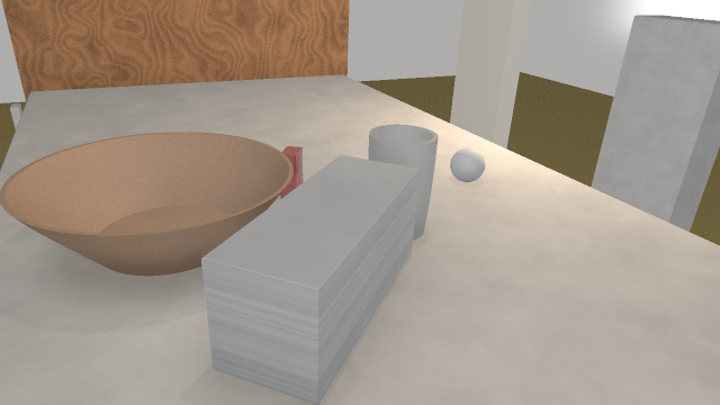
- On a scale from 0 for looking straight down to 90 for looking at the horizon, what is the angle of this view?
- Approximately 65 deg
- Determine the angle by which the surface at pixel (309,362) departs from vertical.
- Approximately 0 deg
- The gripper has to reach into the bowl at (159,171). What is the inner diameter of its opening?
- Approximately 23 cm
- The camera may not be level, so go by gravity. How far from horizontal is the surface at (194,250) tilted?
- Approximately 50 deg
